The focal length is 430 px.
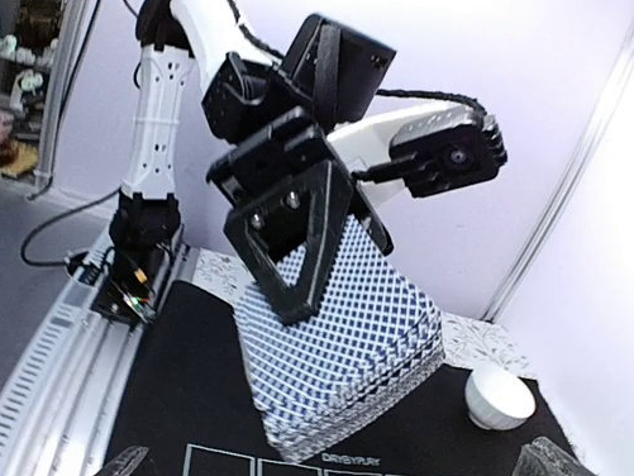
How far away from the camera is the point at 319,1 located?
652 mm

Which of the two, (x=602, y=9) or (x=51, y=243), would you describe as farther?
(x=602, y=9)

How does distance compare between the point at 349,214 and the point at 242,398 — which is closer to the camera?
the point at 349,214

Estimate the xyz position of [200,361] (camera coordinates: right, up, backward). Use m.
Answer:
(-0.148, -0.154, -0.516)

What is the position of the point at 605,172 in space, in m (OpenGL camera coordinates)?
(0.596, 0.140, -0.751)

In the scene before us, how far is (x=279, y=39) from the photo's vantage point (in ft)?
2.215

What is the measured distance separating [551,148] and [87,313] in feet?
2.981

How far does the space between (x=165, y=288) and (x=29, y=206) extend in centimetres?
32.1

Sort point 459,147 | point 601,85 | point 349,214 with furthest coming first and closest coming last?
point 601,85 > point 349,214 > point 459,147

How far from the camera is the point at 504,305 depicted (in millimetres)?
960

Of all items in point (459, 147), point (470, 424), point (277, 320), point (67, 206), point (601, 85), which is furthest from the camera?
point (601, 85)

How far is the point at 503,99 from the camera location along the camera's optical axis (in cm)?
76.1

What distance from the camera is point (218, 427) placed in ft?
1.437

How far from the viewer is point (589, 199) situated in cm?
78.3

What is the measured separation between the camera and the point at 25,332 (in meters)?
0.436

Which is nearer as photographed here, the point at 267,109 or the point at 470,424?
the point at 267,109

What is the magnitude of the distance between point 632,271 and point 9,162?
122.8 centimetres

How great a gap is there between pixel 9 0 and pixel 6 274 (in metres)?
1.062

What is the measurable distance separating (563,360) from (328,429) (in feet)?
2.640

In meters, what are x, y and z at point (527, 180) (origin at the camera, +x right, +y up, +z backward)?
(0.450, 0.127, -0.847)

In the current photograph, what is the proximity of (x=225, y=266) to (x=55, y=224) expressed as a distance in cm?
31.4

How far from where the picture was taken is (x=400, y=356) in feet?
0.396

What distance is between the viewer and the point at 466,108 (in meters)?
0.184
